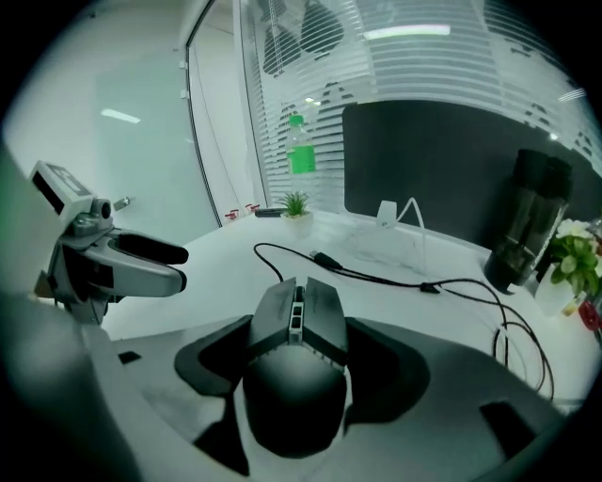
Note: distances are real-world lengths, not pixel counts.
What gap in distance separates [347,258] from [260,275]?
0.436 feet

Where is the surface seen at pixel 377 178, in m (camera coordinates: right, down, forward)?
(0.156, -0.138, 0.249)

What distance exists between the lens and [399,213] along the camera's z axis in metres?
0.252

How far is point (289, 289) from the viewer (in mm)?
113

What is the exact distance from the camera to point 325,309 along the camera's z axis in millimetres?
99

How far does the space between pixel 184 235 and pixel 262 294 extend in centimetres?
142.6

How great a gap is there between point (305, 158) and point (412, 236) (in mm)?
265

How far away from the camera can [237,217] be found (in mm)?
1490

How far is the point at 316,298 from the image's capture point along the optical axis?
10.5 cm

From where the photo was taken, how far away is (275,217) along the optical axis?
403 mm

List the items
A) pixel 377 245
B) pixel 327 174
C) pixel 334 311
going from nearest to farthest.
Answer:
pixel 334 311 < pixel 377 245 < pixel 327 174

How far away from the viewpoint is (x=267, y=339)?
0.252ft

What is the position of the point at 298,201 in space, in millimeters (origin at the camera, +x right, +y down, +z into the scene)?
(-4, -84, 257)

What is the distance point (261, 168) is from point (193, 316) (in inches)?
21.07

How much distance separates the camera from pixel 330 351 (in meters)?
0.073

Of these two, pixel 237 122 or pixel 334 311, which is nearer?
pixel 334 311

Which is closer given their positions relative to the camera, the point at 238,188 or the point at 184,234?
the point at 184,234
